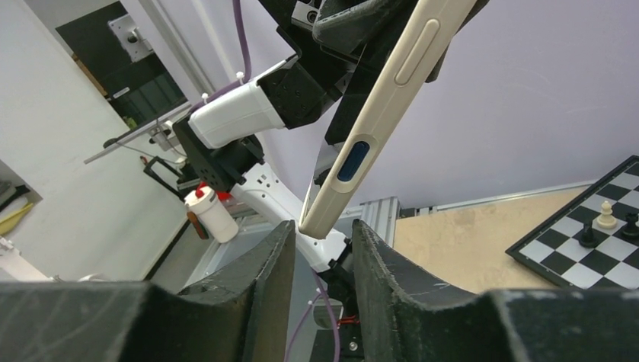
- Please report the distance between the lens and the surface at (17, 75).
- 2.11 m.
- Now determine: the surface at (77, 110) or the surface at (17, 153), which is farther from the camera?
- The surface at (77, 110).
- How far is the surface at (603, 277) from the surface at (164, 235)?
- 2.95 m.
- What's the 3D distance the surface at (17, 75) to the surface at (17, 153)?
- 0.51 m.
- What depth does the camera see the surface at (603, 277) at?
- 0.45 m.
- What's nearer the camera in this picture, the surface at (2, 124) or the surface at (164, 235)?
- The surface at (2, 124).
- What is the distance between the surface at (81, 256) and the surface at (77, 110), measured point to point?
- 1.03 m.
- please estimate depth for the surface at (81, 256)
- 2.22 m.
